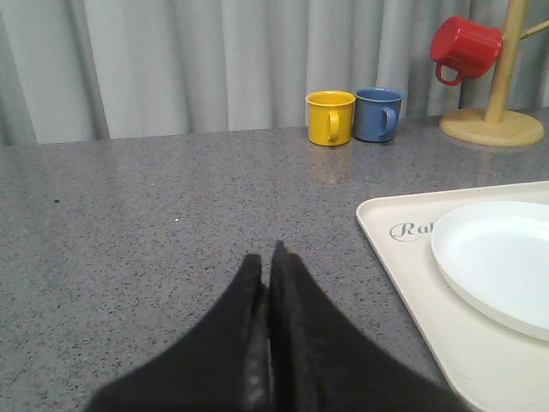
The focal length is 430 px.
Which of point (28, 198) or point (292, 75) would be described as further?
point (292, 75)

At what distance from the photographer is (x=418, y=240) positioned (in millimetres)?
433

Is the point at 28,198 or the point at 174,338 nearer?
the point at 174,338

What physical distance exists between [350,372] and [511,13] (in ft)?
2.25

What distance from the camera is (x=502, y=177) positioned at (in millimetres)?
549

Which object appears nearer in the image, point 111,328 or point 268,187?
point 111,328

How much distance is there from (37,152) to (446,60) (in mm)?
633

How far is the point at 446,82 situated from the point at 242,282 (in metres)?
0.63

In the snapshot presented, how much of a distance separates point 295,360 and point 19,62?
0.73m

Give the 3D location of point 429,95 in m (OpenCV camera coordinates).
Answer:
(0.274, -0.194, 0.756)

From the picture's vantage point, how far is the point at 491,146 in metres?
0.63

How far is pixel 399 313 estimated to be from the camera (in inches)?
13.85

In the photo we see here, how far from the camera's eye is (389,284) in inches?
15.00

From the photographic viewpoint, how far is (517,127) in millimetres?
663

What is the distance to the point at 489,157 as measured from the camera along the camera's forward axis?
0.60 m

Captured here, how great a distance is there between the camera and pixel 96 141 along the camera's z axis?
70.8 centimetres

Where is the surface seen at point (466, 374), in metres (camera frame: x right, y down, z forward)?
(0.130, 0.114, 0.300)

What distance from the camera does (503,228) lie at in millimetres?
441

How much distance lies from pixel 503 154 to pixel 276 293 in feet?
1.96

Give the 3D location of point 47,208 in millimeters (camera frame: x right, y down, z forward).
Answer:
(-272, 2, 520)

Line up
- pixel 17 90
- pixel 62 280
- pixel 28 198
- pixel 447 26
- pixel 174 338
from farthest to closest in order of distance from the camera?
pixel 17 90
pixel 447 26
pixel 28 198
pixel 62 280
pixel 174 338

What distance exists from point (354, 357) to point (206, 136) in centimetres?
67.2

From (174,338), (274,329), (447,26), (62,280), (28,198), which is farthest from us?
(447,26)
